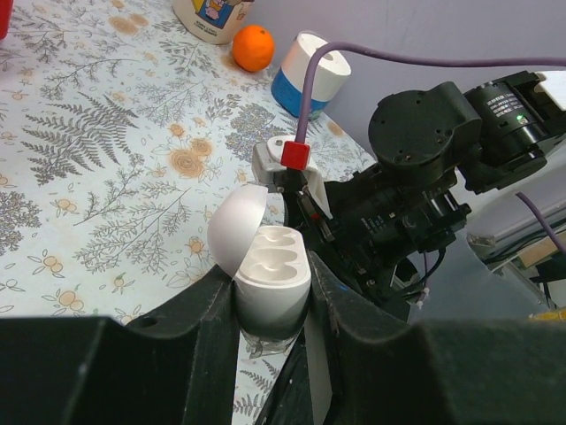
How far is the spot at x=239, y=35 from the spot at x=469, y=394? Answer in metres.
Approximately 0.668 metres.
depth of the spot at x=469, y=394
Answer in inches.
1.2 inches from the camera.
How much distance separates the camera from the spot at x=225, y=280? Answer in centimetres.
Estimated at 10.4 centimetres.
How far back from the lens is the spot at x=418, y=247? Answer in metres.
0.480 metres or so.
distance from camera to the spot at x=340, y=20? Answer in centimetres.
Looks like 65.8 centimetres.
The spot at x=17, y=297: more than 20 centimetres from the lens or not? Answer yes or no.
yes
